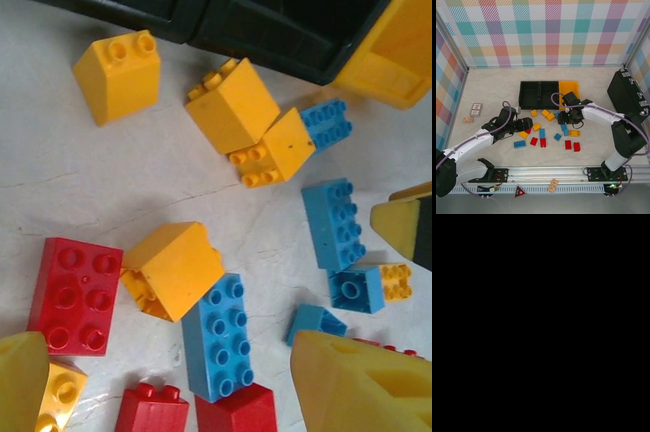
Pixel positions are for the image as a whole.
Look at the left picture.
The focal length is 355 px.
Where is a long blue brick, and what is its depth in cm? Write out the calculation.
Position in the image: (218, 337)
Edges: (183, 342), (247, 335)
Size in the image = sqrt((247 - 183)^2 + (342 - 335)^2) = 64 px
Actual size ≈ 3.6 cm
Depth = focal length * actual size / size in the image = 355 * 3.6 / 64 = 20.0 cm
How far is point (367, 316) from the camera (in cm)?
30.4
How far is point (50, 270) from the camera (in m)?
0.144
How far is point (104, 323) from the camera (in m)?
0.156
